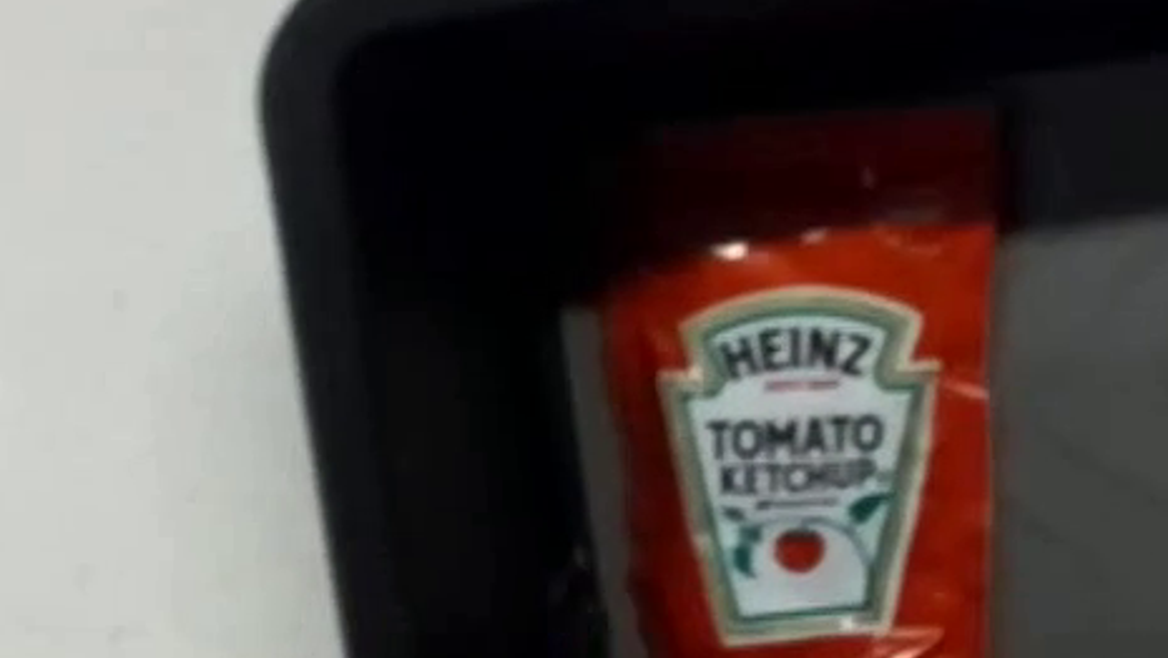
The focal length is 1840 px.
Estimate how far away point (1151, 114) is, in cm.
17.9
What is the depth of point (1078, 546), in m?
0.19
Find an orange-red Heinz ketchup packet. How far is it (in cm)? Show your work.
Position in the image: (800, 310)
Endpoints: (627, 459), (988, 469)
Span in pixels = sqrt((988 - 627)^2 + (469 - 459)^2) = 361 px
Actual span: about 3.6 cm
Depth = focal length * actual span / span in pixels = 1840 * 3.6 / 361 = 18.3 cm
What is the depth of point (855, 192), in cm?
17.6
